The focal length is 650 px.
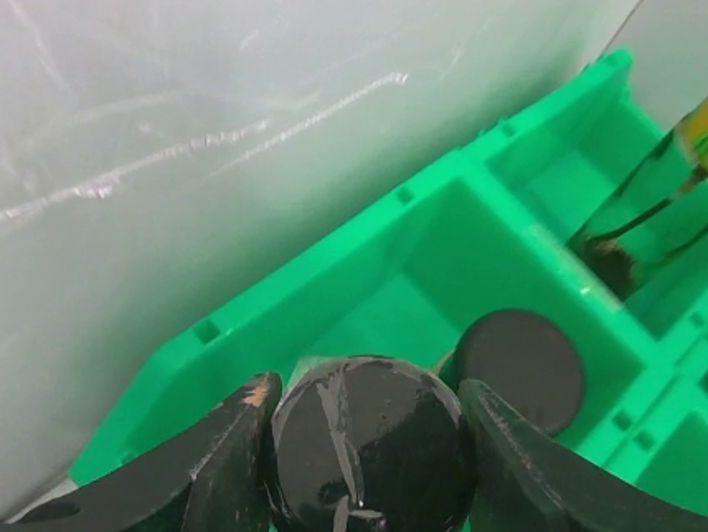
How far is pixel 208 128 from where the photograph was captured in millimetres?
173

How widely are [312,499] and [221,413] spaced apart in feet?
0.075

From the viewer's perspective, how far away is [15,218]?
5.73 inches

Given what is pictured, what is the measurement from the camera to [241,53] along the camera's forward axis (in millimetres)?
160

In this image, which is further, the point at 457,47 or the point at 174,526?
the point at 457,47

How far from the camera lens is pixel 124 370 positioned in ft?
0.796

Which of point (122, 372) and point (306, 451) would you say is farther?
point (122, 372)

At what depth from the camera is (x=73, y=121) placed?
0.450ft

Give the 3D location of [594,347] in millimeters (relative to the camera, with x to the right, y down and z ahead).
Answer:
(92, 31, 242)

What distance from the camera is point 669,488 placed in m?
0.250

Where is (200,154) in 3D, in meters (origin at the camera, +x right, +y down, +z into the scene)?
(-0.041, -0.030, 0.178)

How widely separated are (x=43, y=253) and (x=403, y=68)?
0.130 m

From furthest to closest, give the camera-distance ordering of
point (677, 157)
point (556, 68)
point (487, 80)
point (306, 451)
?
point (556, 68)
point (487, 80)
point (677, 157)
point (306, 451)

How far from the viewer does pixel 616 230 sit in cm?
30.2

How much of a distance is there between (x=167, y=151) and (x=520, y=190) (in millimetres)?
247

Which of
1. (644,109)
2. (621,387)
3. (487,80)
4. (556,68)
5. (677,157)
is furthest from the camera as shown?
(644,109)

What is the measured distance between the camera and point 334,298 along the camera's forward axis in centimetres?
25.8

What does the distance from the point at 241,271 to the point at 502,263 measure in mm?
103

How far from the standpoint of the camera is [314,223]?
10.77 inches

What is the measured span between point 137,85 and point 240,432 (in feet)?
0.259

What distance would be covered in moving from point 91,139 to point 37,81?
22 millimetres

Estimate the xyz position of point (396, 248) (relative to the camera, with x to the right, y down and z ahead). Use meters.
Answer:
(0.018, -0.007, 0.273)

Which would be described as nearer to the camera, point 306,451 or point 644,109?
point 306,451
